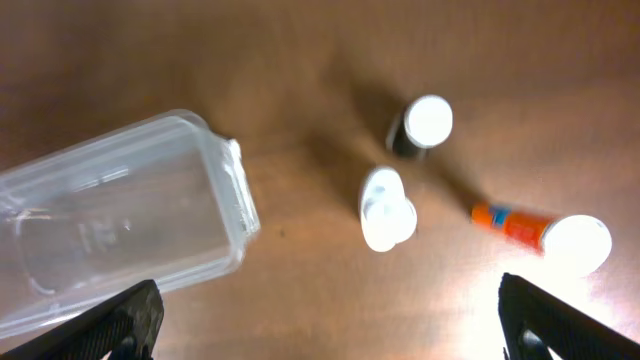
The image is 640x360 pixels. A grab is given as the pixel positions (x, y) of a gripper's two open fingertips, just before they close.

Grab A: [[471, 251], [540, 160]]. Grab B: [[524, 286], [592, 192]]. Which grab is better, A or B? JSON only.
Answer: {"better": "B", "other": "misses"}

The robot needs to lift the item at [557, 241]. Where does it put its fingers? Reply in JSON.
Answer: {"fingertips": [[537, 275], [566, 196]]}

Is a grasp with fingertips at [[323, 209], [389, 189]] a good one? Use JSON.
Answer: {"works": false, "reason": "finger_hits_object"}

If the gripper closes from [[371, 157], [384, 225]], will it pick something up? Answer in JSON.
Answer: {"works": false, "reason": "finger_hits_object"}

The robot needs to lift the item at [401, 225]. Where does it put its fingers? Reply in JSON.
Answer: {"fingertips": [[345, 216], [417, 199]]}

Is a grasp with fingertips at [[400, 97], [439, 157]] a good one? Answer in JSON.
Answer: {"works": true}

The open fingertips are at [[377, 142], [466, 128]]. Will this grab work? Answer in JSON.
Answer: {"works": true}

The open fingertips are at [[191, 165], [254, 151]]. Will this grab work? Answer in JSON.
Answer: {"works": true}

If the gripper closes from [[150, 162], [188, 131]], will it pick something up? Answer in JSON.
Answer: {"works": false, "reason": "finger_hits_object"}

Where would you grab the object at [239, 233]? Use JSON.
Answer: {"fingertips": [[199, 155], [226, 118]]}

